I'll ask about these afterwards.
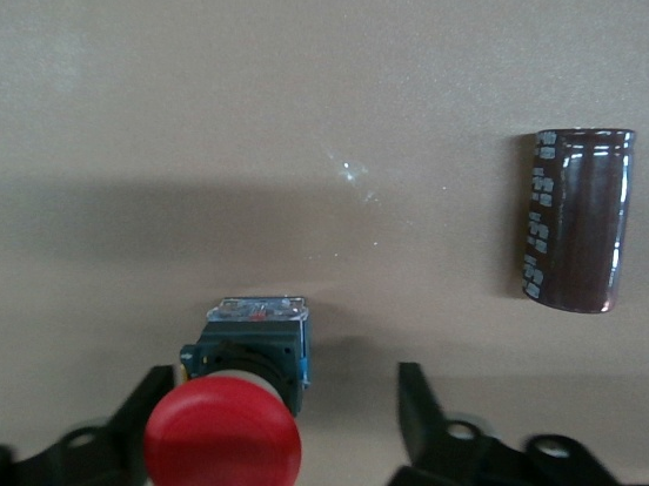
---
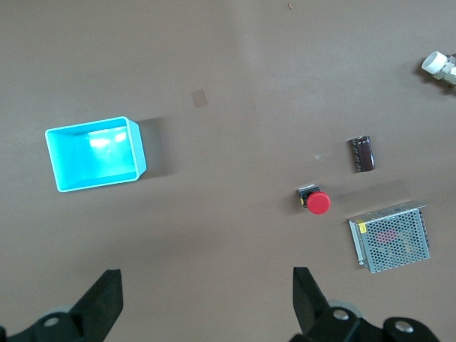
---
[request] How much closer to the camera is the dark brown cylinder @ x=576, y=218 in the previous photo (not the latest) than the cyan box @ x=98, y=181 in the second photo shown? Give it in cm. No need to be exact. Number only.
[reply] 37
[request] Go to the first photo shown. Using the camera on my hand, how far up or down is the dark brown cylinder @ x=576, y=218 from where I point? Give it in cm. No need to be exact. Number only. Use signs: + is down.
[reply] -6
